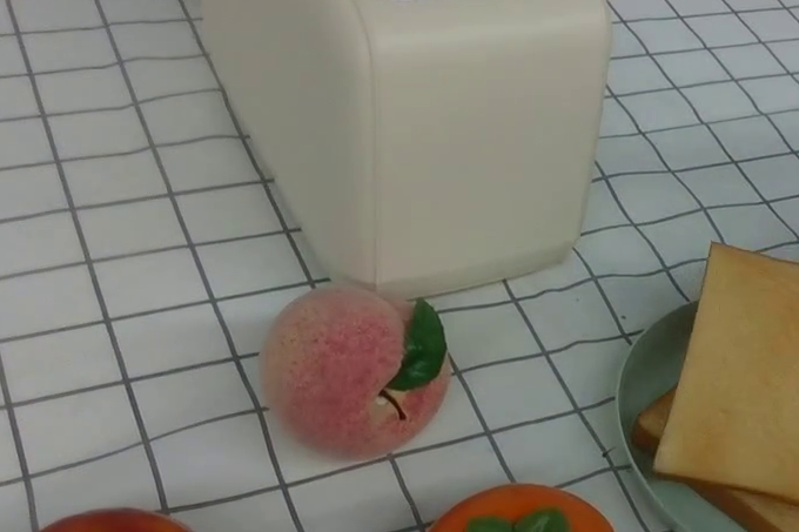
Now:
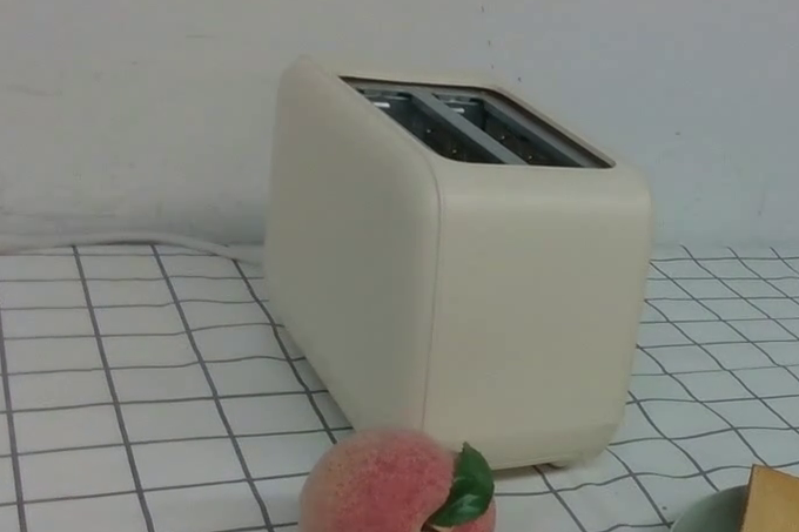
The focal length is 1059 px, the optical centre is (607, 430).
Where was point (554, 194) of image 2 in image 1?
[498, 32]
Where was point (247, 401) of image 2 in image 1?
[203, 197]
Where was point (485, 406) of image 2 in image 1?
[439, 242]
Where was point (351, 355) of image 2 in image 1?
[301, 176]
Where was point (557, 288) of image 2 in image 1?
[507, 126]
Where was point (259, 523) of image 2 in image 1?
[225, 354]
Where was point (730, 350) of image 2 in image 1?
[711, 94]
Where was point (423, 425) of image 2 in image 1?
[375, 273]
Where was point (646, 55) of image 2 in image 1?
out of view
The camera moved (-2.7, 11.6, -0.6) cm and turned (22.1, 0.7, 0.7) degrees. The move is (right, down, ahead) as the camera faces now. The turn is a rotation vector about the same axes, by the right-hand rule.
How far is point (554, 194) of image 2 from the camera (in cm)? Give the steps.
In image 1: (498, 32)
Lens distortion: small
Corrected for the turn = (498, 32) rotated by (-22.1, -0.7, -0.7) degrees = (490, 459)
Shift in y = 459 − 194 = 265 px
Pixels from centre = 459 − 430 = 29 px
Depth = (focal length × move down − pixels from centre × move ahead) ÷ shift = (1059 × 11.6 − 29 × (-0.6)) ÷ 265 = (12284.4 − (-17.4)) ÷ 265 = 12301.8 ÷ 265 = 46.4 cm
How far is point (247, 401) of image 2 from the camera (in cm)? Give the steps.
In image 1: (203, 197)
Lens distortion: small
Corrected for the turn = (203, 197) rotated by (-22.1, -0.7, -0.7) degrees = (191, 616)
Shift in y = 616 − 401 = 215 px
Pixels from centre = 616 − 430 = 186 px
Depth = (focal length × move down − pixels from centre × move ahead) ÷ shift = (1059 × 11.6 − 186 × (-0.6)) ÷ 215 = (12284.4 − (-111.6)) ÷ 215 = 12396 ÷ 215 = 57.7 cm
